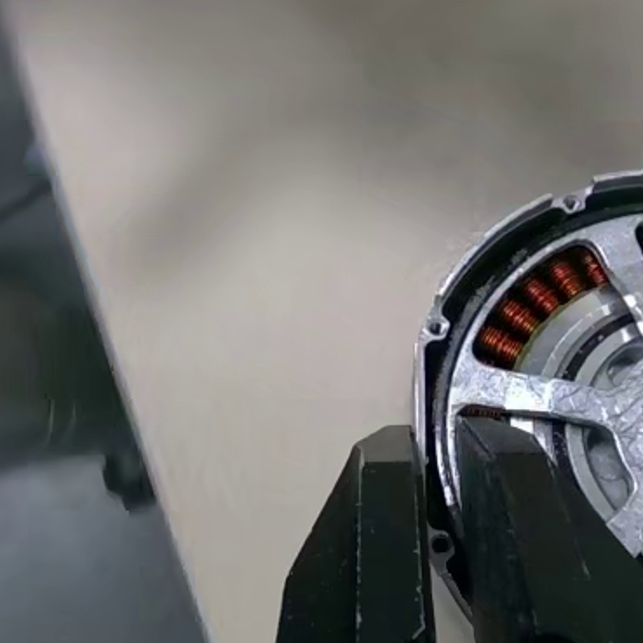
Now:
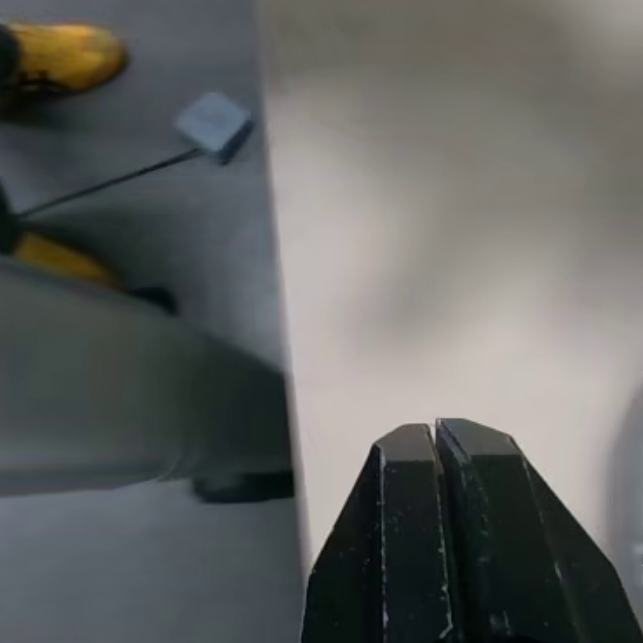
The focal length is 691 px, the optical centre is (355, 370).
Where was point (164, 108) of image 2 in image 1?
[10, 145]
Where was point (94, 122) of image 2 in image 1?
out of view
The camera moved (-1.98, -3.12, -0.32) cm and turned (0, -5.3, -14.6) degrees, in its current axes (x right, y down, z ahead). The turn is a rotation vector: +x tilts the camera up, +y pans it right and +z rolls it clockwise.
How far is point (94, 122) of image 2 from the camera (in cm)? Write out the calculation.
Match in image 1: out of view, so can't triangulate
Estimated depth: about 89.4 cm
